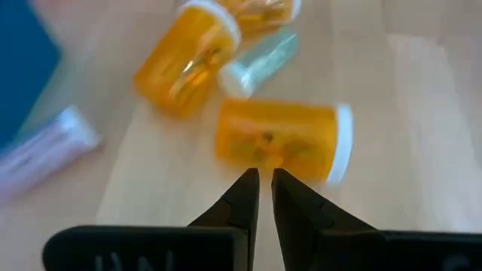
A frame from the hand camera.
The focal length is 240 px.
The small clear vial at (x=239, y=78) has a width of 2 centimetres.
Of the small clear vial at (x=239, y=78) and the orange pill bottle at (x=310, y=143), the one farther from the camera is the small clear vial.
